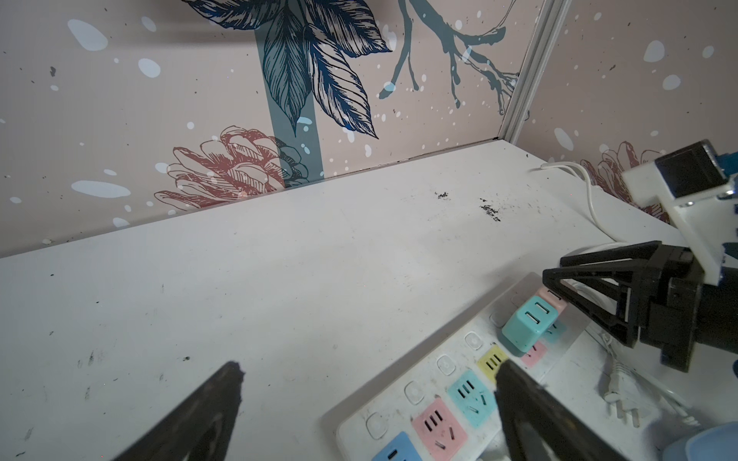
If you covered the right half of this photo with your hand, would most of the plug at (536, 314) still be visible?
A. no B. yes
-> A.
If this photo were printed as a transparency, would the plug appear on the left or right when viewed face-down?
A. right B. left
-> B.
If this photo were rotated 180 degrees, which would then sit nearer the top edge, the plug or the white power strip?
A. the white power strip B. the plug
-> A.
